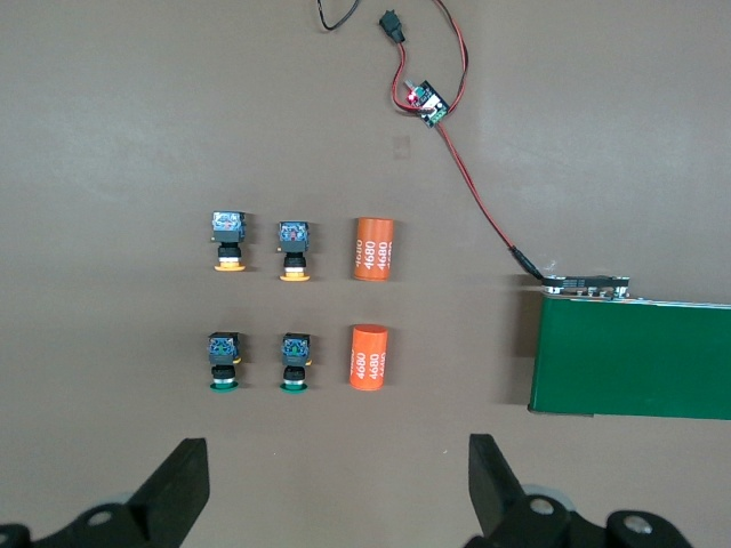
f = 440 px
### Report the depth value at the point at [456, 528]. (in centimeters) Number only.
67.4

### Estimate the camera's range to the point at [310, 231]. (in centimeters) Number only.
60.1

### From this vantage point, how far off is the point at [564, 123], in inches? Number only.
22.6

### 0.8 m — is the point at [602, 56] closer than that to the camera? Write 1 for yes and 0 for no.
1

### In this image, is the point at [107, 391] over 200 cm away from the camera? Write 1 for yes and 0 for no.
0

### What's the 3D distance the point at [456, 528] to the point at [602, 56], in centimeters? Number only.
69.6

